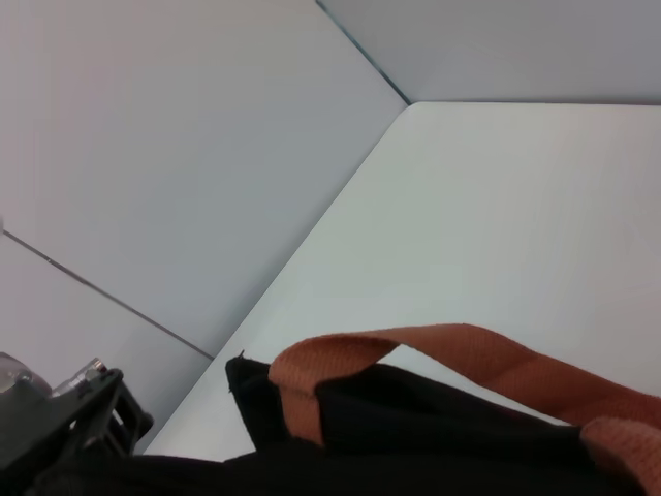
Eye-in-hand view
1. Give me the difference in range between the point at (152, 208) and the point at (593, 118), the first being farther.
17.0 centimetres
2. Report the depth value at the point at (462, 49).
62.0 centimetres
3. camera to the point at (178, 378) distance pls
77.1 centimetres
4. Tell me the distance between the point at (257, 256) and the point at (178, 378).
17.8 centimetres
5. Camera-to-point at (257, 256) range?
77.9 centimetres
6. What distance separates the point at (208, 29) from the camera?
68.6 centimetres
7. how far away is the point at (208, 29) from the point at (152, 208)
20.5 centimetres
